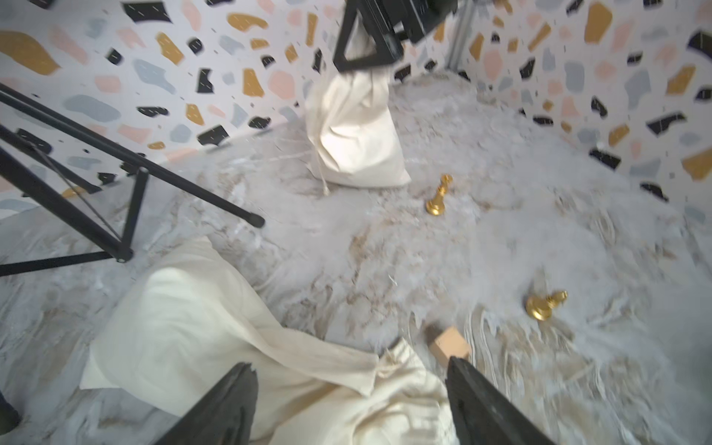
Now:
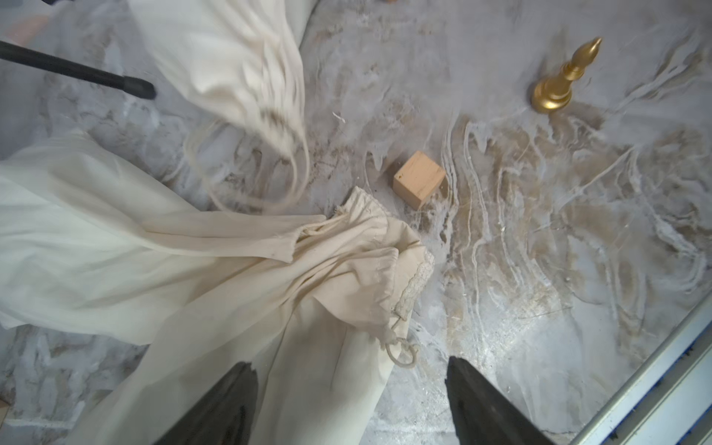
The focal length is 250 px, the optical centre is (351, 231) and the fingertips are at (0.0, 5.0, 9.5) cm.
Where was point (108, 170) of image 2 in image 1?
[237, 283]
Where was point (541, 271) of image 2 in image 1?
out of view
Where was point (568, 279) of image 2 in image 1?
out of view
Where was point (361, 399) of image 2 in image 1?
out of view
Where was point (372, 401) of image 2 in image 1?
out of view
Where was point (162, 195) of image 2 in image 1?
[262, 308]
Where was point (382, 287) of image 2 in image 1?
[433, 435]
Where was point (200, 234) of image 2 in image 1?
[300, 354]
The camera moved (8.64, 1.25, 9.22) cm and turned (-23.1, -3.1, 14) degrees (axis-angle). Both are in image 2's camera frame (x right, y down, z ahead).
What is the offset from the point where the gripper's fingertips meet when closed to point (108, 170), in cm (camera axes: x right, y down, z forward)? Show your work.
In image 1: (237, 283)
Lens distortion: small
Without the rotation = (237, 283) rotated by (23.1, 3.1, -14) degrees = (258, 205)
Disparity in x = 258 − 108 = 150 px
Pixels from centre = 258 − 351 = -93 px
Depth = (focal length × move right − pixels from centre × move ahead) ÷ disparity = (250 × 8.64 − (-93) × 9.22) ÷ 150 = (2160 − (-857.46)) ÷ 150 = 3017.46 ÷ 150 = 20.1 cm
Right of the camera ≈ -19.6 cm
Down from the camera ≈ -4.6 cm
From the fingertips = (right, down, depth) − fingertips = (-19.6, -4.6, 20.1) − (0.0, 5.0, 9.5) = (-19.6, -9.6, 10.6) cm
If I closed now, would that point be between the fingertips? no
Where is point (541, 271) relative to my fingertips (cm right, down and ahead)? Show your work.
In image 1: out of view, so can't triangulate
Depth by eye ≈ 20.3 cm
Right of the camera ≈ 15.4 cm
Down from the camera ≈ 3.1 cm
From the fingertips = (right, down, depth) − fingertips = (15.4, 3.1, 20.3) − (0.0, 5.0, 9.5) = (15.4, -1.9, 10.8) cm
If I closed now, would that point be between the fingertips? no
